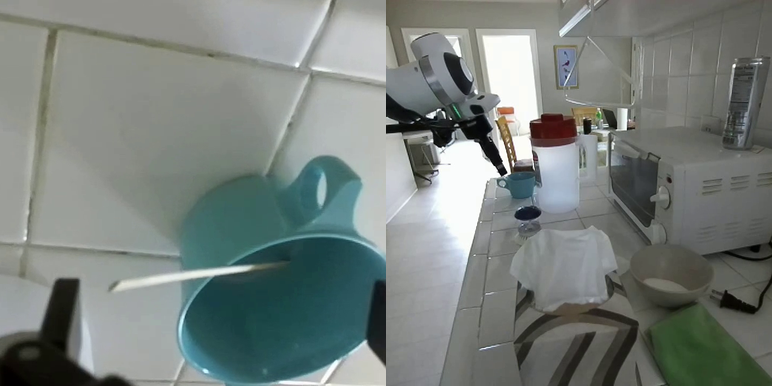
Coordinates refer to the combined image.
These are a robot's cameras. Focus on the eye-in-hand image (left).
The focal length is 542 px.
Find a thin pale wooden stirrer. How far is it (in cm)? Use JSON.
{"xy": [200, 275], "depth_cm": 23.2}
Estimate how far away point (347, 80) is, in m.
0.240
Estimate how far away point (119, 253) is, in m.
0.291
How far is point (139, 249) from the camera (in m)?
0.290
